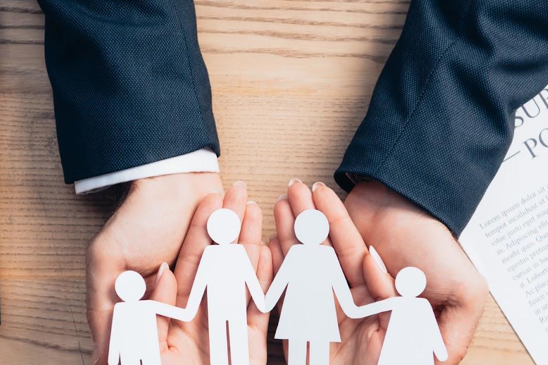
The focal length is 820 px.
Camera-to-paper cutout man figure at column 226, row 303 range in m? A rough figure will do. -> Approx. 0.50 m.
How far back from the lens is the white paper cutout at column 294, row 324 in m? A rough figure will do. -> Approx. 0.50 m.
i need the depth for the paper cutout woman figure at column 310, row 303
Use m. A rough figure will do. -> Approx. 0.50 m.
From where this photo was taken, how far away is pixel column 177, row 249 in m? A rough figure will do. -> Approx. 0.53 m.
i need the depth for pixel column 35, row 65
Use m. A rough figure will do. -> Approx. 0.56 m.
